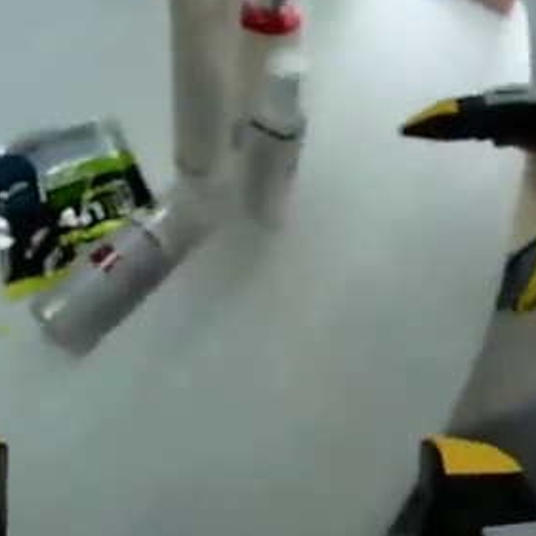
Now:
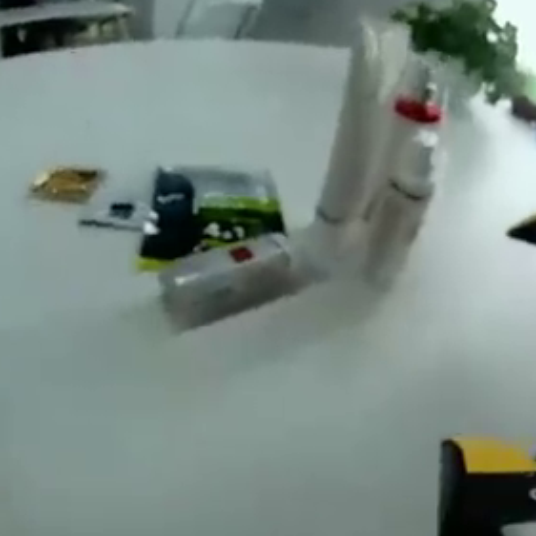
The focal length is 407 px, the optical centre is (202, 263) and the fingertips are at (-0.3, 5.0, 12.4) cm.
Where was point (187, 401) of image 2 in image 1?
[110, 433]
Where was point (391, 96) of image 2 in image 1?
[234, 7]
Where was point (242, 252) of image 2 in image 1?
[106, 251]
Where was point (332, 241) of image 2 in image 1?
[203, 191]
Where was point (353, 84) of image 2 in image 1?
[183, 6]
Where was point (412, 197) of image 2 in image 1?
[285, 137]
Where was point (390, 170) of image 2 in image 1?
[250, 101]
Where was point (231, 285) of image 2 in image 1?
[107, 295]
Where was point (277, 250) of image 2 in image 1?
[141, 233]
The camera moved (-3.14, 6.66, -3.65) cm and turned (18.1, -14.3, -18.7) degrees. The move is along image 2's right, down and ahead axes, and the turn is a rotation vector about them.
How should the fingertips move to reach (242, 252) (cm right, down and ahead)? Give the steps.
In image 1: (106, 251)
Lens distortion: small
Without the rotation = (106, 251) rotated by (-18.1, 14.3, 18.7) degrees = (195, 365)
Shift in y = 365 - 252 = 113 px
Pixels from centre = 365 - 263 = 102 px
Depth = (focal length × move down - pixels from centre × move ahead) / shift = (407 × 6.66 - 102 × (-3.65)) / 113 = (2710.62 - (-372.3)) / 113 = 3082.92 / 113 = 27.3 cm
Right of the camera = (x - centre x) × depth / focal length = (242 - 202) × 27.3 / 407 = 2.7 cm
Down from the camera = (y - centre y) × depth / focal length = (252 - 263) × 27.3 / 407 = -0.7 cm
From the fingertips = (right, down, depth) - fingertips = (2.7, -0.7, 27.3) - (-0.3, 5.0, 12.4) = (3.0, -5.7, 14.9) cm
If I closed now, would that point be between the fingertips? no
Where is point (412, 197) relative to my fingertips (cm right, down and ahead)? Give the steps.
In image 1: (285, 137)
Lens distortion: noticeable, but triangulation still works here
Without the rotation = (285, 137) rotated by (-18.1, 14.3, 18.7) degrees = (411, 314)
Shift in y = 314 - 197 = 117 px
Pixels from centre = 314 - 263 = 51 px
Depth = (focal length × move down - pixels from centre × move ahead) / shift = (407 × 6.66 - 51 × (-3.65)) / 117 = (2710.62 - (-186.15)) / 117 = 2896.77 / 117 = 24.8 cm
Right of the camera ≈ 14.3 cm
Down from the camera ≈ -4.5 cm
From the fingertips = (right, down, depth) - fingertips = (14.3, -4.5, 24.8) - (-0.3, 5.0, 12.4) = (14.6, -9.5, 12.4) cm
If I closed now, would that point be between the fingertips? no
